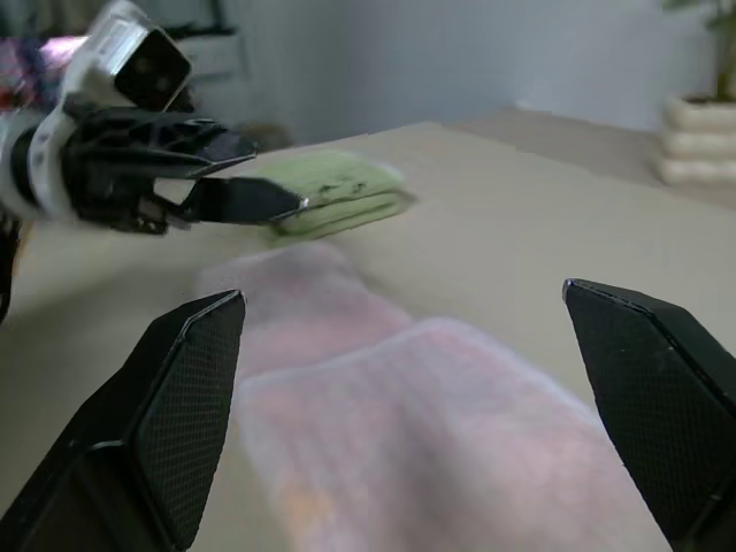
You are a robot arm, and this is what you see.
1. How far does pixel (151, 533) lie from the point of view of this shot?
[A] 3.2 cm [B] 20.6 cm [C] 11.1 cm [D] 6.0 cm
[D]
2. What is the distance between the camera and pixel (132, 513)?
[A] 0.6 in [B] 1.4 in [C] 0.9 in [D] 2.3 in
[D]
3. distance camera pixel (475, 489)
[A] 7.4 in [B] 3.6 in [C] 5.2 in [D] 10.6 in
[A]
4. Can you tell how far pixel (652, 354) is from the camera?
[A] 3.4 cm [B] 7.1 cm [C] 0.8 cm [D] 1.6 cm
[B]
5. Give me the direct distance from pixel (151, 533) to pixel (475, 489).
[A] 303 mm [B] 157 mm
[B]
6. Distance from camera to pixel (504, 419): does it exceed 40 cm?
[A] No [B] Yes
[A]
